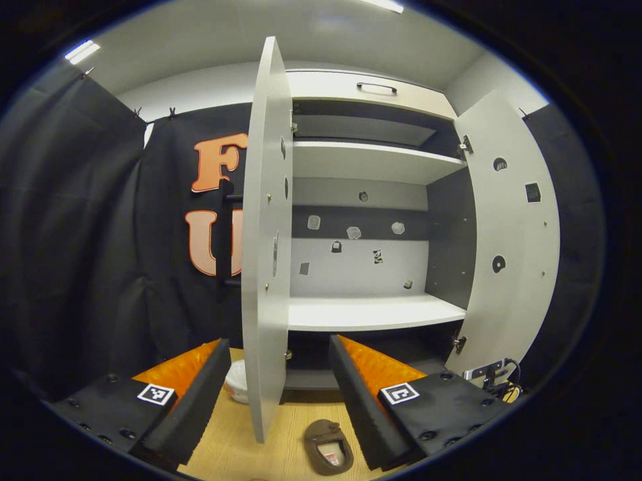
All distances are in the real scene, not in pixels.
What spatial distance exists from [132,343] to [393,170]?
54.37 inches

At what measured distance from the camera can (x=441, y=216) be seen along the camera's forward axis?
2.306 feet

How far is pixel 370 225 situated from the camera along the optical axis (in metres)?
0.803

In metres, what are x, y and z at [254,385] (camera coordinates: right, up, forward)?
(-0.065, -0.189, 0.182)

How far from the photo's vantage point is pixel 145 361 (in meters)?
0.627

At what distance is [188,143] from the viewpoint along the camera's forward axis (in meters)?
0.878

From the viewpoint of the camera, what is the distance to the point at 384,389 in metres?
0.073

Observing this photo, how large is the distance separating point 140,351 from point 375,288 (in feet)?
3.807

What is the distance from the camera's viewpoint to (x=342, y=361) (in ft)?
0.376

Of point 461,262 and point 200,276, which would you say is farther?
point 200,276

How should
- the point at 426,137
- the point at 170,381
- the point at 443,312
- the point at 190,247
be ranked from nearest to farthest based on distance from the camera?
the point at 170,381 → the point at 443,312 → the point at 426,137 → the point at 190,247

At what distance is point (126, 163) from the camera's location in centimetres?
65.5

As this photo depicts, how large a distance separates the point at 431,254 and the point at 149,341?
1.372 meters

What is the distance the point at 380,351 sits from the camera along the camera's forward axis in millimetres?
614

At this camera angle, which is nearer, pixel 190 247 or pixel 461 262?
pixel 461 262

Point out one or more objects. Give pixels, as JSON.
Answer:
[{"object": "slipper", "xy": [327, 446]}]

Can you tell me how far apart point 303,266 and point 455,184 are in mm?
640

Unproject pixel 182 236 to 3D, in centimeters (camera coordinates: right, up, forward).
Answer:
(-66.1, 2.7, 87.7)
